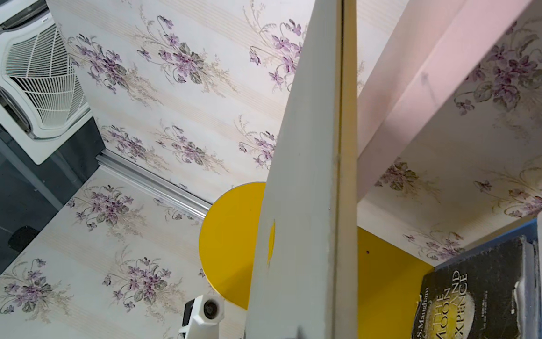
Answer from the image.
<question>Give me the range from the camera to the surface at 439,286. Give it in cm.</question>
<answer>About 45.0 cm.</answer>
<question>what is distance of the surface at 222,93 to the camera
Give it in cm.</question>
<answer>Roughly 55.9 cm.</answer>
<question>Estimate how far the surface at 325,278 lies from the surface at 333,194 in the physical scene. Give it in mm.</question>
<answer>~20 mm</answer>
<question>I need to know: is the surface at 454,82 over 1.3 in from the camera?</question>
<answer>yes</answer>
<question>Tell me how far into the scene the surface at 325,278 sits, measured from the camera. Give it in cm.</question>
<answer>Maybe 7.2 cm.</answer>
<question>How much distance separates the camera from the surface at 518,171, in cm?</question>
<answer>37.5 cm.</answer>
